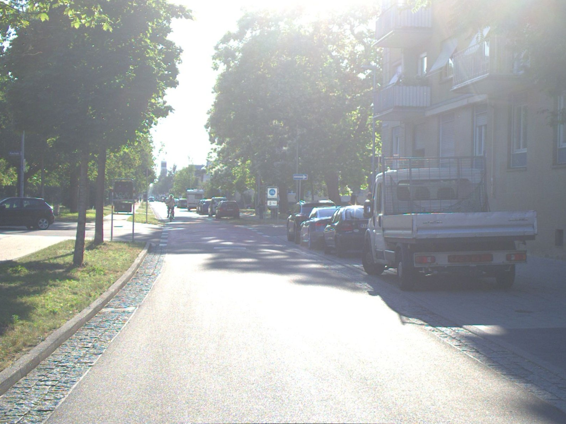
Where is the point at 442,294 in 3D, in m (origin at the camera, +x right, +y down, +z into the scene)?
(2.69, 1.38, 20.45)

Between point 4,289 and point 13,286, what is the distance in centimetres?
80

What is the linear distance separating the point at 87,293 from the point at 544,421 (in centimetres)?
1119

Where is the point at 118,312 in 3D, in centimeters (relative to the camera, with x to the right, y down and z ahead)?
(-223, 135, 1645)

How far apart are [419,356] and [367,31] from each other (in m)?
63.7

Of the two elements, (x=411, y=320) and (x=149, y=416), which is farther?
(x=411, y=320)

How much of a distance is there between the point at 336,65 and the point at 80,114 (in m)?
50.7

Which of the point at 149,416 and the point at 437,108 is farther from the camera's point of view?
the point at 437,108

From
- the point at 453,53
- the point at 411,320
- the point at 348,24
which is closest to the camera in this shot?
the point at 411,320

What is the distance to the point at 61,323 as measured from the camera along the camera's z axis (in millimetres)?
14005

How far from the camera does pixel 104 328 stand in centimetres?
1431

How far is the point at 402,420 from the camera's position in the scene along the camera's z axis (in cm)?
828

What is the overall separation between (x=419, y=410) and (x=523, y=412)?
797 mm

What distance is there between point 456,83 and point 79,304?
2709 cm

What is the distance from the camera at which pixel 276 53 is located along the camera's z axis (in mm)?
72587

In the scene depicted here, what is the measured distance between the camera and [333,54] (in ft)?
237

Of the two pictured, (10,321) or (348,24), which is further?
(348,24)

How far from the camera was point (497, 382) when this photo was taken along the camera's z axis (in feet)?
34.2

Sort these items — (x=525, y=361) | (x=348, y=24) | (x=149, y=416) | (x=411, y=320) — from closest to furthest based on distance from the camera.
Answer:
1. (x=149, y=416)
2. (x=525, y=361)
3. (x=411, y=320)
4. (x=348, y=24)

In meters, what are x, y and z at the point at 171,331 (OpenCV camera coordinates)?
(-1.27, 1.36, 13.83)

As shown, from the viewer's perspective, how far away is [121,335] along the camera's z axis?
13.4 metres

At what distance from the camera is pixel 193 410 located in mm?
8528

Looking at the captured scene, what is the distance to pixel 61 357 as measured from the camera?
11.6m
